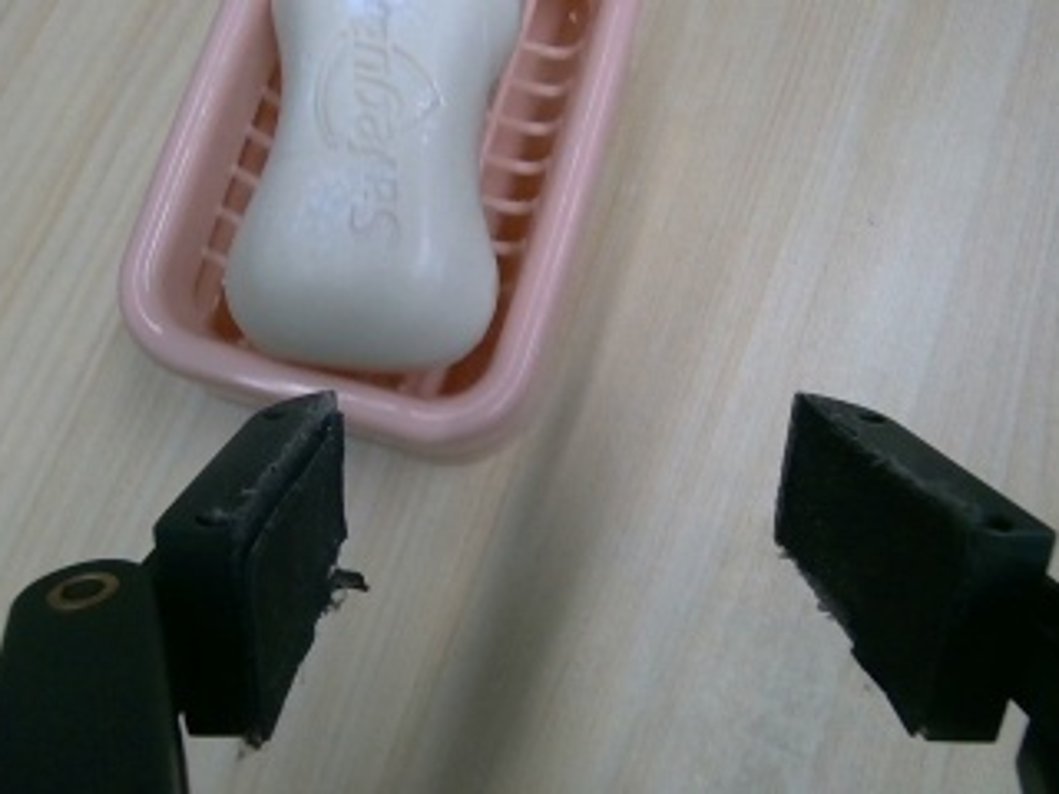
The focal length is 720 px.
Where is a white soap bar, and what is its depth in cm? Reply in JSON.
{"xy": [368, 183], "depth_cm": 12.5}
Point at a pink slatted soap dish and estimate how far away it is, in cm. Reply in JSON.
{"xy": [461, 425], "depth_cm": 13.5}
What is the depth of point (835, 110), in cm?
17.8
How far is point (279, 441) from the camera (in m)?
0.083
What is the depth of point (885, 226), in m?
0.173
